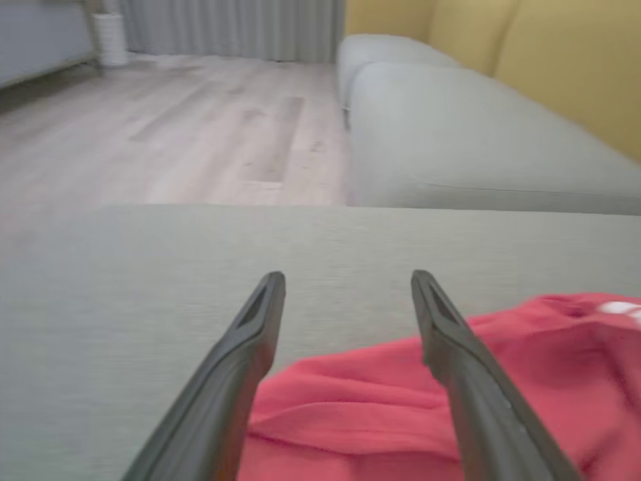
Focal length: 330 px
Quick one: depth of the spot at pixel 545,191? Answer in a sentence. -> The camera is separated from the spot at pixel 545,191 by 52.1 cm.
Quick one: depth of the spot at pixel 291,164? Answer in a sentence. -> The camera is separated from the spot at pixel 291,164 by 136.2 cm.
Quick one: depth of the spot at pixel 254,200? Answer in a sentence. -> The camera is separated from the spot at pixel 254,200 by 110.8 cm.
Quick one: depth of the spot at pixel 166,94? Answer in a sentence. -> The camera is separated from the spot at pixel 166,94 by 210.8 cm.
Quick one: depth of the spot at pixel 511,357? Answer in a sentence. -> The camera is separated from the spot at pixel 511,357 by 18.4 cm.
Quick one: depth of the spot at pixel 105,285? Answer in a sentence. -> The camera is separated from the spot at pixel 105,285 by 27.5 cm.
